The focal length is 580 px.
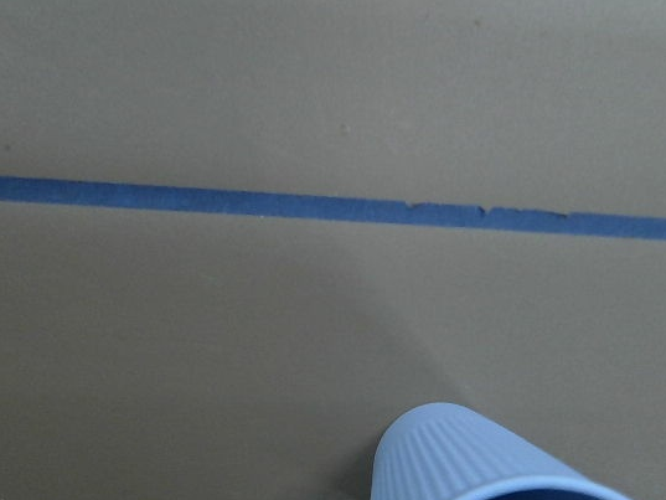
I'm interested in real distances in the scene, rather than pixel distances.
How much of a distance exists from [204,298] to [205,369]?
0.094 feet

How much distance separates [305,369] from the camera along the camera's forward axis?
0.236 m

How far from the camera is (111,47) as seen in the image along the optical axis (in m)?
0.231

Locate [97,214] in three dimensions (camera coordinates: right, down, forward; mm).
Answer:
(-93, -14, 232)

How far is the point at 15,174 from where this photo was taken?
230 mm

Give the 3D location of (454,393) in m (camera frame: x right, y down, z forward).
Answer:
(0.051, 0.060, 0.238)

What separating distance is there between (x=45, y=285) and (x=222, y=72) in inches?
4.31

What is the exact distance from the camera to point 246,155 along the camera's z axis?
23.4 cm

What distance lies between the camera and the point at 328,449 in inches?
9.33

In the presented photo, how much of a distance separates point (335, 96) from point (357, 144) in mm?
21

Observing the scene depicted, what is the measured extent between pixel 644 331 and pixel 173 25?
23.2 centimetres

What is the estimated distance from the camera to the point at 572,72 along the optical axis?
0.782 feet

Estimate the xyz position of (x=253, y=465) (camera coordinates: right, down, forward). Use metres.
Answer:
(-0.032, 0.088, 0.236)

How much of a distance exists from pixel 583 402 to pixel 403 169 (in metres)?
0.125

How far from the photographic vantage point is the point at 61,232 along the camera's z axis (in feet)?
0.760

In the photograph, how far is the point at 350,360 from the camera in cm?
23.7

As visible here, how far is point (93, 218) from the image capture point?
232 millimetres

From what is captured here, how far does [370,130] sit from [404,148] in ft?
0.052
